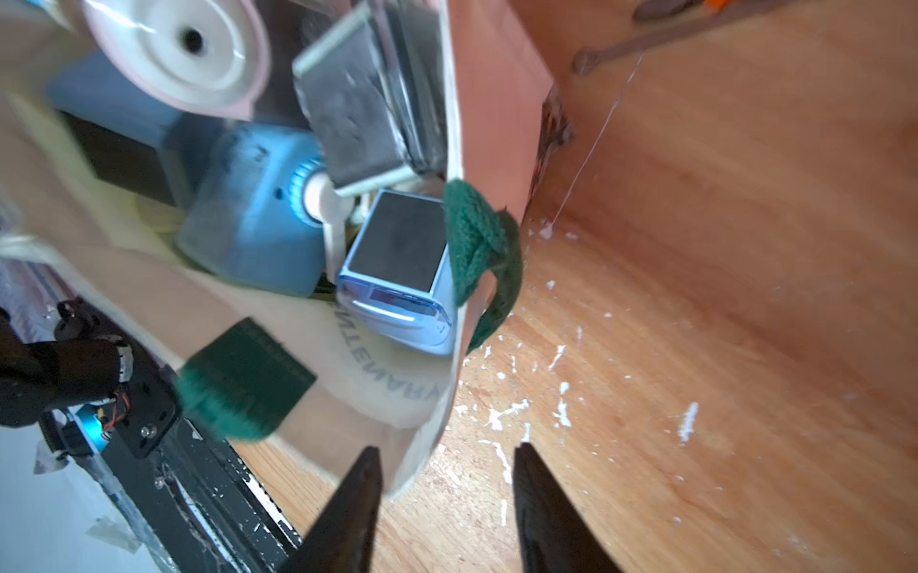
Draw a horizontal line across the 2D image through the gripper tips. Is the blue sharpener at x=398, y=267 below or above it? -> The blue sharpener at x=398, y=267 appears above the gripper tips in the 2D image.
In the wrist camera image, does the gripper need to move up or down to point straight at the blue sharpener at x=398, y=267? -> Up, as the camera sees it.
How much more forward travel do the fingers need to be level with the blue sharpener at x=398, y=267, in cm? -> Around 6.8 cm forward.
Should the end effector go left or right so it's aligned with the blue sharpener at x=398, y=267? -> For the blue sharpener at x=398, y=267, it's left.
